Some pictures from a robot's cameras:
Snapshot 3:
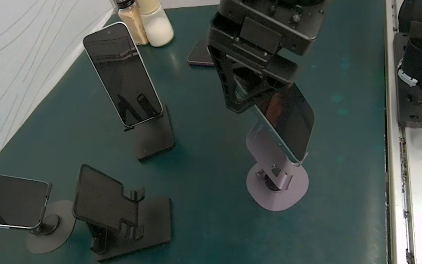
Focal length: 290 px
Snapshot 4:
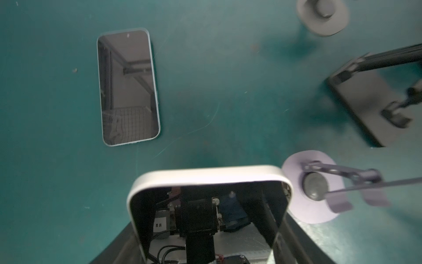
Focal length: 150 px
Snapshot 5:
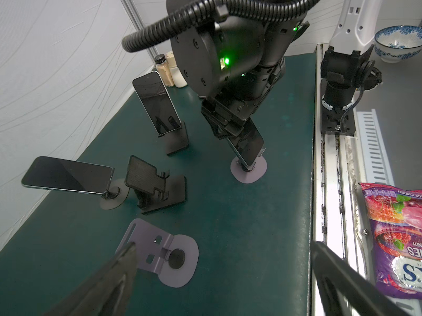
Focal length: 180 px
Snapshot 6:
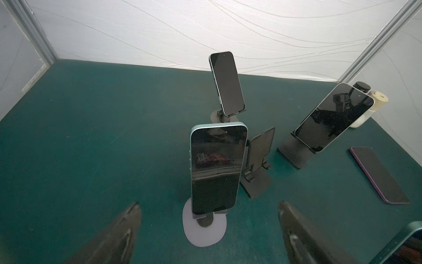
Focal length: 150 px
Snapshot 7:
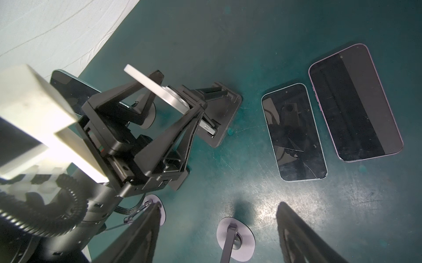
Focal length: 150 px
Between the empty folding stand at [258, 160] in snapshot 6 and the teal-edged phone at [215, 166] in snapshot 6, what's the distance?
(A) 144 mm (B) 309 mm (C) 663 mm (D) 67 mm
(A)
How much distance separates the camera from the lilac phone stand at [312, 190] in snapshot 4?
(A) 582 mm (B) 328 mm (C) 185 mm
(C)
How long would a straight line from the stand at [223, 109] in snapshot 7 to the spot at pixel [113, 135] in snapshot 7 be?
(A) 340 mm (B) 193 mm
(B)
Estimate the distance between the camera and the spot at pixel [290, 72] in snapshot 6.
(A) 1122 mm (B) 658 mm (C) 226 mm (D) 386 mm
(B)
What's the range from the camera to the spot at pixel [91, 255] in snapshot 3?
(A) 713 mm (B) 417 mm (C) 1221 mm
(B)
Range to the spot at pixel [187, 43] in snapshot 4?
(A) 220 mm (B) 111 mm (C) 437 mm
(A)
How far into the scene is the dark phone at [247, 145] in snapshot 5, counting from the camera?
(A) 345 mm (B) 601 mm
(A)
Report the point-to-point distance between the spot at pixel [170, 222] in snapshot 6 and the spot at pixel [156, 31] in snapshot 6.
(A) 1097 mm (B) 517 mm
(B)
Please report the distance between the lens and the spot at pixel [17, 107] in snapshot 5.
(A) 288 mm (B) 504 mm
(B)
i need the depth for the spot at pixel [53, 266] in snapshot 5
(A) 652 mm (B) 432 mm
(B)
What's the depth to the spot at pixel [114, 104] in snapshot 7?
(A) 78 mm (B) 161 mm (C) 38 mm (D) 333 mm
(B)
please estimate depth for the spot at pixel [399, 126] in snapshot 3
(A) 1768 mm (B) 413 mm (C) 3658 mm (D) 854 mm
(B)
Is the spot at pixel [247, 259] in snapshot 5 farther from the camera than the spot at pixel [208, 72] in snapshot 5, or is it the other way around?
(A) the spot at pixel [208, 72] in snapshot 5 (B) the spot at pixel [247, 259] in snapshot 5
(B)
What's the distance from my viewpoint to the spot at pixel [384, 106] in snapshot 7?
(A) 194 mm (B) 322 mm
(A)
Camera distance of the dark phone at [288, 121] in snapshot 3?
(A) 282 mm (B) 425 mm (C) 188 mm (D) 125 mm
(A)
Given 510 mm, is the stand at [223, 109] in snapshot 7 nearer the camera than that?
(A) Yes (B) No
(A)
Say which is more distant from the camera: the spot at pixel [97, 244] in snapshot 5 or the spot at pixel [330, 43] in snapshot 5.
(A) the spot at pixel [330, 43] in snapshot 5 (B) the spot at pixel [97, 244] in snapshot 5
(B)
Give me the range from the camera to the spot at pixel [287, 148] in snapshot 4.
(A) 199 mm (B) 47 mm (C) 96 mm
(A)
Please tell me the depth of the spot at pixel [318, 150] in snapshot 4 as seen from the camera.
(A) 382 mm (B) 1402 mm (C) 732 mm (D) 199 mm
(D)
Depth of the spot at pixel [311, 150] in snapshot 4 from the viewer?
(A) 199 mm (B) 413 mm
(A)
